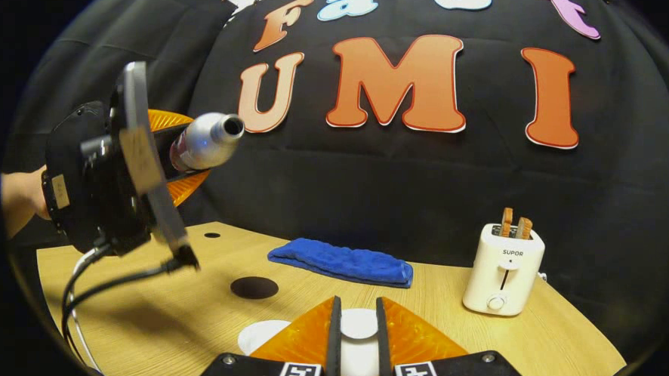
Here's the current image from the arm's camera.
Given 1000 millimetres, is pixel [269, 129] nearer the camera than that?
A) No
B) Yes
B) Yes
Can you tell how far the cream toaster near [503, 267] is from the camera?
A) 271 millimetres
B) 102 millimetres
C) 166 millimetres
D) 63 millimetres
A) 271 millimetres
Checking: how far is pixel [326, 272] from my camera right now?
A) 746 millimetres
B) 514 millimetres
B) 514 millimetres
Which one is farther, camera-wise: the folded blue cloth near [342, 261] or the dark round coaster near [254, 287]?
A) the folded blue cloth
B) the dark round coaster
A) the folded blue cloth
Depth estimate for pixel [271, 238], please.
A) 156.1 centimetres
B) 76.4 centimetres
B) 76.4 centimetres
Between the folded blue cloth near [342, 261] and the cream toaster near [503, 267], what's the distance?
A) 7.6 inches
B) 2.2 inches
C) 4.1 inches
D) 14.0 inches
D) 14.0 inches
